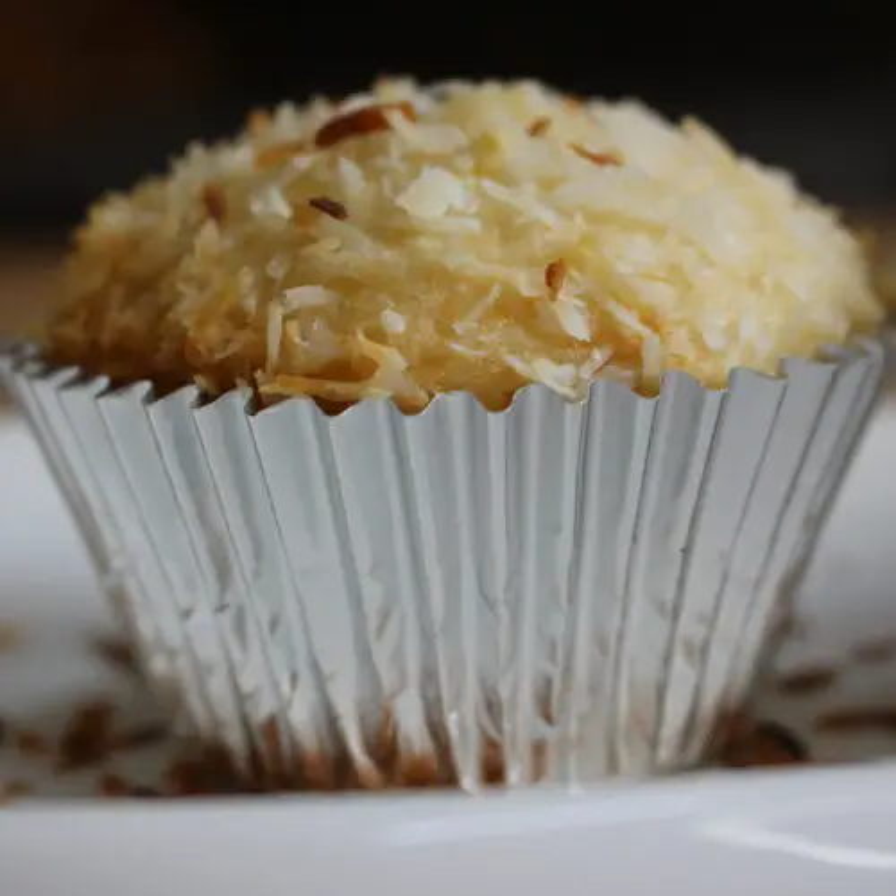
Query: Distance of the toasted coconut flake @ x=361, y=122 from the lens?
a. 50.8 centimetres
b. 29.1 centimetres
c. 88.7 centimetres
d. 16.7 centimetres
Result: d
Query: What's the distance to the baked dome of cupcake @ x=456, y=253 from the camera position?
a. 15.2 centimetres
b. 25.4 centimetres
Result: a
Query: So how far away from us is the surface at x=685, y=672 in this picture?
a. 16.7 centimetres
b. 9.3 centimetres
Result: a
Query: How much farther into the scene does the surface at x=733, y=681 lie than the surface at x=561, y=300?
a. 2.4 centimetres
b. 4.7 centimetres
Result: a
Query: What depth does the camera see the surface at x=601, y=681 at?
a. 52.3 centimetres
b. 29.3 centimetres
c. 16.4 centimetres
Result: c
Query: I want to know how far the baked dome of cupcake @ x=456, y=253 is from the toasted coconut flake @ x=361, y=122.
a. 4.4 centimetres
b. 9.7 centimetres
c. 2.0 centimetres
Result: c
